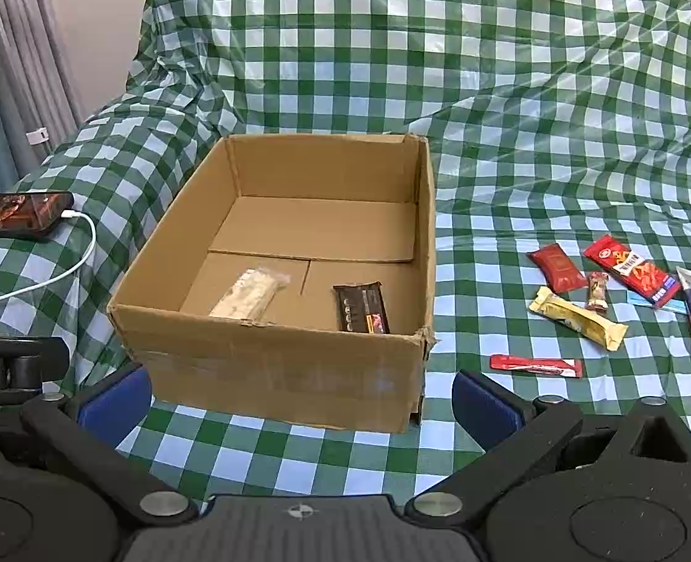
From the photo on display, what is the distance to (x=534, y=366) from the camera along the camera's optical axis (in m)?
0.45

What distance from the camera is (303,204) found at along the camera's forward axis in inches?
25.30

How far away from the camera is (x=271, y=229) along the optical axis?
607 mm

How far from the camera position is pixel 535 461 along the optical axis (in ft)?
0.23

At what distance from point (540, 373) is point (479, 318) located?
100mm

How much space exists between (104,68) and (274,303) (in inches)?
33.89

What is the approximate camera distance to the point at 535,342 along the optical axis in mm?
480

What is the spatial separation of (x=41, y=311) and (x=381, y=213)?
1.427ft

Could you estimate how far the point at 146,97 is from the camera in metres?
0.67

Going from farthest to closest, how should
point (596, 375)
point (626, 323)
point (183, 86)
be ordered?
1. point (183, 86)
2. point (626, 323)
3. point (596, 375)

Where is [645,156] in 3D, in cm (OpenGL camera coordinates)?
(50.6, 19.8, -63.9)

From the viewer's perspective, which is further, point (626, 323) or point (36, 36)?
point (36, 36)

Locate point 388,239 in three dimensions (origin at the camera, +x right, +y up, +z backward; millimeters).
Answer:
(53, 51, -579)

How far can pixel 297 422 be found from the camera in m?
0.42

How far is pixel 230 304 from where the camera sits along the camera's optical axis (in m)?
0.47

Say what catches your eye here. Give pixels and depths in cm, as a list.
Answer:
- yellow bar (578, 317): 47.1 cm
- long red pack (631, 270): 53.2 cm
- red packet (557, 268): 54.9 cm
- flat red sachet (537, 366): 45.0 cm
- open cardboard box (282, 372): 37.8 cm
- dark brown bar (361, 308): 47.0 cm

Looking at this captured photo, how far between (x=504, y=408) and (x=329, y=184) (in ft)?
1.83
